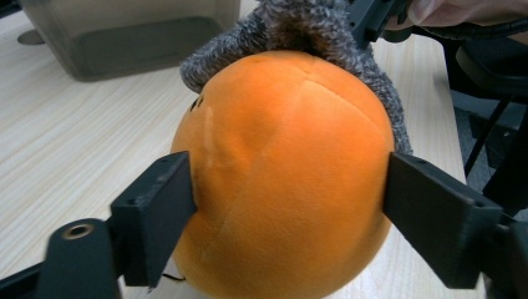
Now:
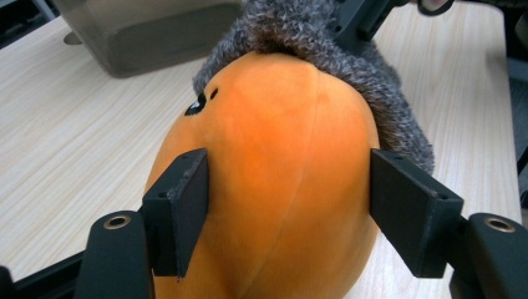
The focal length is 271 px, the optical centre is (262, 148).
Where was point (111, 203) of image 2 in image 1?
[75, 211]
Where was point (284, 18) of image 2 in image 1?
moved
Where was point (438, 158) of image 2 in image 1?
hidden
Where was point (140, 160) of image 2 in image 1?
[109, 165]
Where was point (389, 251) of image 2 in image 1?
hidden
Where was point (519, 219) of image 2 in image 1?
hidden
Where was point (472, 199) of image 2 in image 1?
hidden
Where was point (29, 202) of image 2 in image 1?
out of view
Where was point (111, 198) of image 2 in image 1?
[75, 206]
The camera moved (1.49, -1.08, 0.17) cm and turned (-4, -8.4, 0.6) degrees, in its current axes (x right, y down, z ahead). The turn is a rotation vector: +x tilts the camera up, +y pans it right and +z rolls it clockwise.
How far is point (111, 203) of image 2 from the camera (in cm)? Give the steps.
In image 1: (75, 211)
Lens distortion: small
With the camera's turn undone = (75, 211) rotated by (4, 8.4, -0.6) degrees = (131, 189)
Parallax in x = 131 - 111 = 20 px
Pixels from centre = 131 - 262 = -131 px
Depth = (focal length · move right - pixels from centre · move ahead) / parallax = (271 · 1.49 - (-131) · 0.17) / 20 = (403.79 - (-22.27)) / 20 = 426.06 / 20 = 21.3 cm
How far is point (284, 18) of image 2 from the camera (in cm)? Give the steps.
In image 1: it moved, so can't triangulate
Estimated depth ≈ 10.2 cm
